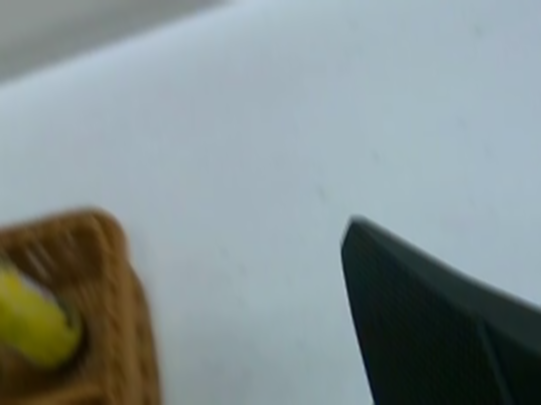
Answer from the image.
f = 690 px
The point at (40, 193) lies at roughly 21 inches from the camera.
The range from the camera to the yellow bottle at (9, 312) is 14 inches.
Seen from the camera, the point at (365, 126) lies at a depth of 20 inches.
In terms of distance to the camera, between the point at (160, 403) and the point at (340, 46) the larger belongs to the point at (340, 46).
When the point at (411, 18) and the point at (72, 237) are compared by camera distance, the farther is the point at (411, 18).
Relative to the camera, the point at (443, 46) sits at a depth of 21 inches.
